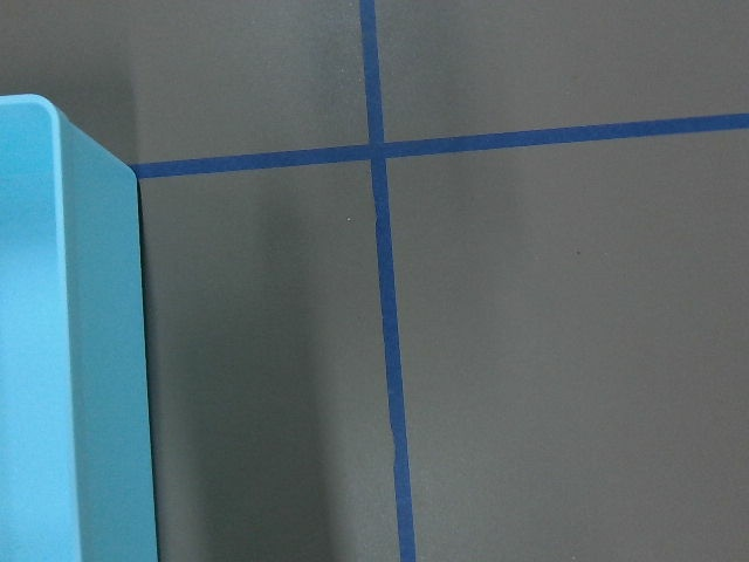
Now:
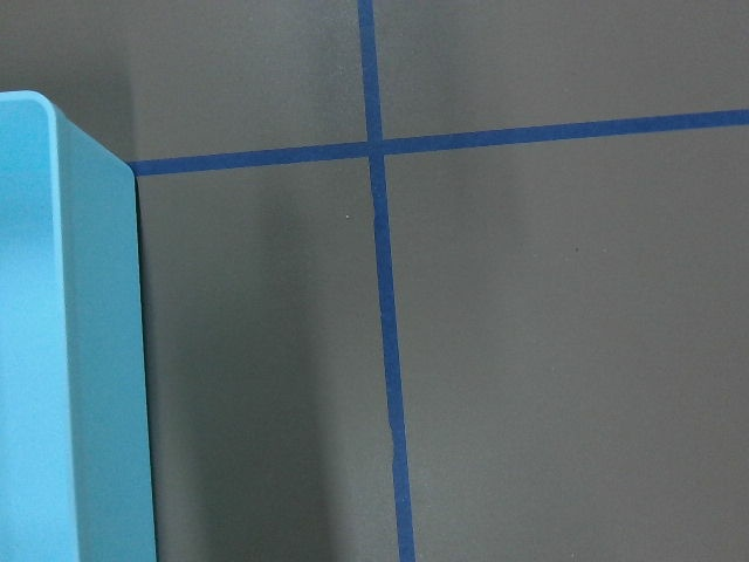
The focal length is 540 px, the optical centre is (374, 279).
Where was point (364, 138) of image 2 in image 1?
[366, 141]
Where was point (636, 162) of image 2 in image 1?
[637, 165]
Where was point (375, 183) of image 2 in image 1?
[376, 185]
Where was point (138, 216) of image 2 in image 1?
[140, 218]
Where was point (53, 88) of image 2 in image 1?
[54, 91]
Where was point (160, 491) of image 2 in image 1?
[162, 492]
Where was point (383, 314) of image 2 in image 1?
[384, 316]
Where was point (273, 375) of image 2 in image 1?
[274, 377]
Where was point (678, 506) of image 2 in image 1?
[678, 509]
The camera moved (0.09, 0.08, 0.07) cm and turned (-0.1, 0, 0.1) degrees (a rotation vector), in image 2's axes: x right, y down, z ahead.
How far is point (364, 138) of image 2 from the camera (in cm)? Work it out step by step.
Match in image 1: (366, 141)
Lens distortion: small
Without the rotation = (366, 141) rotated by (0.1, 0, -0.1) degrees = (366, 140)
Disparity in x = 366 - 364 = 2 px, too small to triangulate
Depth: about 36.8 cm
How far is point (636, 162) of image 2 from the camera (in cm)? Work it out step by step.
Match in image 1: (637, 165)
Lens distortion: small
Without the rotation = (637, 165) rotated by (0.1, 0, -0.1) degrees = (637, 164)
Disparity in y = 164 - 162 = 2 px, too small to triangulate
Depth: about 36.3 cm
